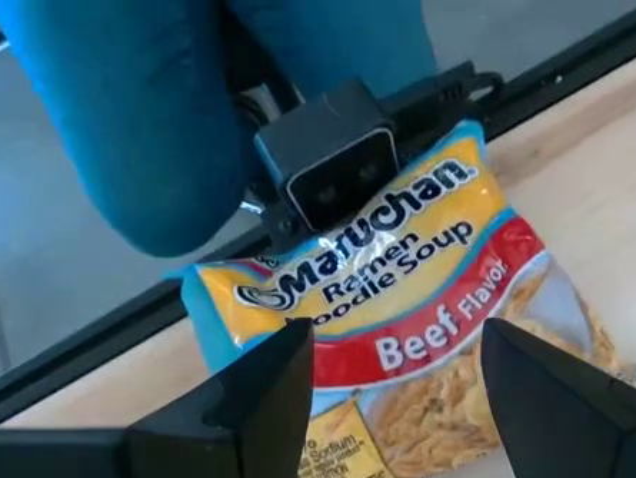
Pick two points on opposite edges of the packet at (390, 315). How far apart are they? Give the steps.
Real size ≈ 8.7 cm
Edge pixels: (342, 227), (469, 461)
Size in pixels = √((469 − 342)² + (461 − 227)²) = 266 px
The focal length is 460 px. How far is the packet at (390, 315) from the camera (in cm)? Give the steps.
Distance from the camera = focal length × real size / size in pixels = 460 × 8.7 / 266 = 15.0 cm
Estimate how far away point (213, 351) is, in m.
0.16
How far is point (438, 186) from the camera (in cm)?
16.3
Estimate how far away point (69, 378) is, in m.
0.20
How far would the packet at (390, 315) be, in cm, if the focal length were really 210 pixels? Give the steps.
Distance from the camera = focal length × real size / size in pixels = 210 × 8.7 / 266 = 6.9 cm
